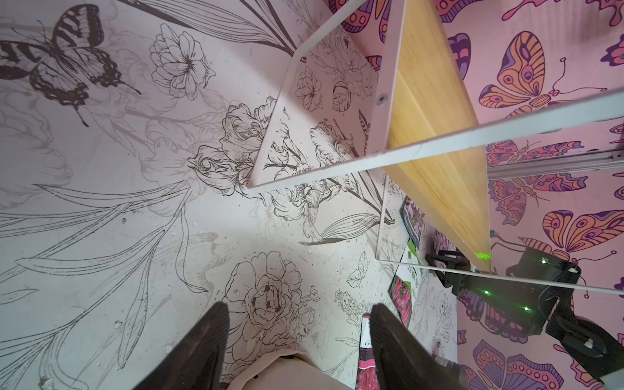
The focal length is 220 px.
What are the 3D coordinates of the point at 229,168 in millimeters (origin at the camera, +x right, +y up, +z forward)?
(-76, 23, 231)

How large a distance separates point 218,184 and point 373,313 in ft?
0.59

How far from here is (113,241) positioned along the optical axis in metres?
0.16

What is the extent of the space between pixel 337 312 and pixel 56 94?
36.3 centimetres

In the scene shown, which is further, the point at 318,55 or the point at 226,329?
the point at 318,55

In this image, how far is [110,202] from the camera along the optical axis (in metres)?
0.17

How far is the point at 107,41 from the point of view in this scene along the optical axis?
172 mm

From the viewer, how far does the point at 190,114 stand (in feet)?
0.69

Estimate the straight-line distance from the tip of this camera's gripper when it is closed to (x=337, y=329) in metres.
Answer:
0.27

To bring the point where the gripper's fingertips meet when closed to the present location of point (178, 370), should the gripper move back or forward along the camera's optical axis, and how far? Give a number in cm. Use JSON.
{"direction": "back", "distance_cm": 3.4}

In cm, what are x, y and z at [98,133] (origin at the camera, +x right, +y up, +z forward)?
(-15.2, 4.1, 16.4)

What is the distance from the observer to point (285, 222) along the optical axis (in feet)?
0.89

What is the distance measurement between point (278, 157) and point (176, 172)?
0.12 m

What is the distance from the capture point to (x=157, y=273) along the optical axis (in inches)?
7.10

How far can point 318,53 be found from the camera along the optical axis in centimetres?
34.7

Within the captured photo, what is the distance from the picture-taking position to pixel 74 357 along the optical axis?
0.476ft

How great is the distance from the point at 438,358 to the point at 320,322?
1.428ft

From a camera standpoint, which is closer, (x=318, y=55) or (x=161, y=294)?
(x=161, y=294)

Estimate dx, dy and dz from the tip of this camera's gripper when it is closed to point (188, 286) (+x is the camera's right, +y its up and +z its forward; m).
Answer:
(-0.101, -0.028, 0.099)

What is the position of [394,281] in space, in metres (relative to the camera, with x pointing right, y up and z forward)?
(0.186, -0.170, 0.441)

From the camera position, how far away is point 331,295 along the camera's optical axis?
31.6 cm

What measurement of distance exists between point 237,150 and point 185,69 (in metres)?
0.09

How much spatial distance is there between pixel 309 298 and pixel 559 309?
16.97 inches

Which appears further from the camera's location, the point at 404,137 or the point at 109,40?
the point at 109,40

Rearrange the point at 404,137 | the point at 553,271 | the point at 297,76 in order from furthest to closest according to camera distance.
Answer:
the point at 553,271 > the point at 297,76 > the point at 404,137

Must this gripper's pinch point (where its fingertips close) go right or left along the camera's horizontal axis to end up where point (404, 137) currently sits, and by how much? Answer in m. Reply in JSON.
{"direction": "right", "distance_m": 0.066}

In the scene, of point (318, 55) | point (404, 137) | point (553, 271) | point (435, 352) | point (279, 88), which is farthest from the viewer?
point (435, 352)
